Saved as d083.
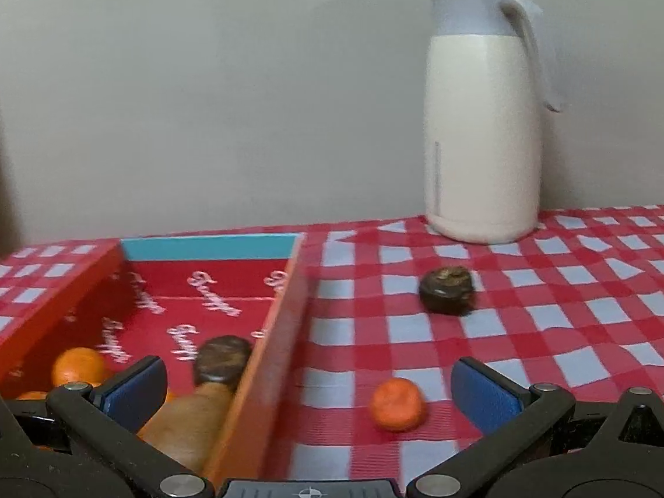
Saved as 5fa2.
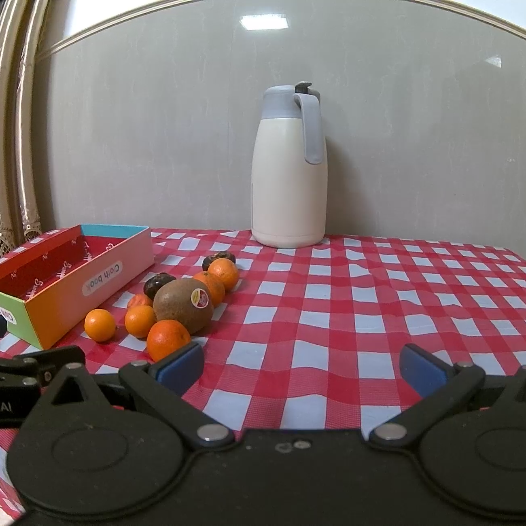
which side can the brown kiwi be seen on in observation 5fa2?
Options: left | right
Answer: left
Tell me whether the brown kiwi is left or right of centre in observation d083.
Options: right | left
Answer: left
